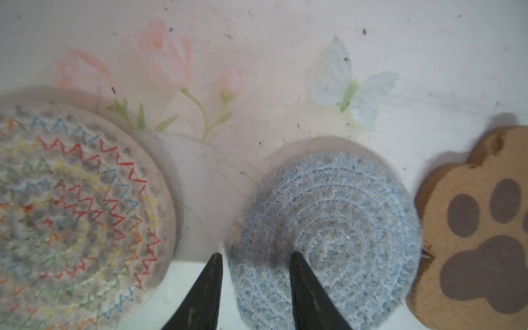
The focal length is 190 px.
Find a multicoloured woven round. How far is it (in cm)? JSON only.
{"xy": [332, 209], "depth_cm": 9.7}
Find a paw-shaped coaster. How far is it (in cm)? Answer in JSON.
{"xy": [470, 290], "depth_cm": 11.0}
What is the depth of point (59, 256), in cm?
8.8
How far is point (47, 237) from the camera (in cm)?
8.6
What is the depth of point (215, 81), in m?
0.090
